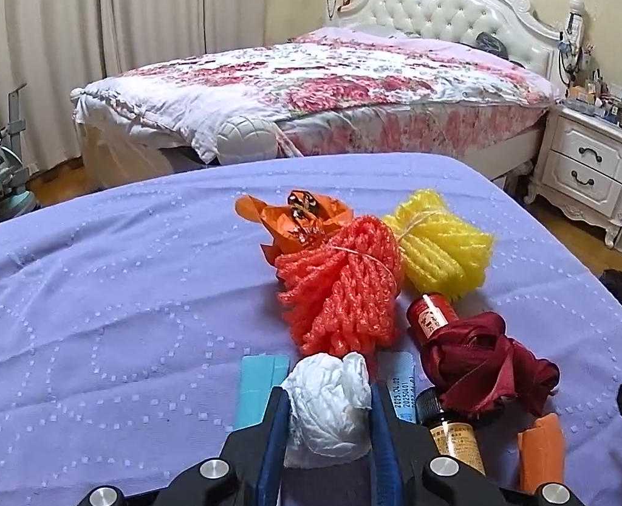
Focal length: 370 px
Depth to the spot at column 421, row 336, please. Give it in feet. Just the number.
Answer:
0.6
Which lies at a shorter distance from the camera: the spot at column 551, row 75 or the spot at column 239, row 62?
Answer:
spot at column 239, row 62
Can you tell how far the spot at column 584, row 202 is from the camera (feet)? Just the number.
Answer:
4.8
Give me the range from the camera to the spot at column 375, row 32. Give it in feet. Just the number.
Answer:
7.0
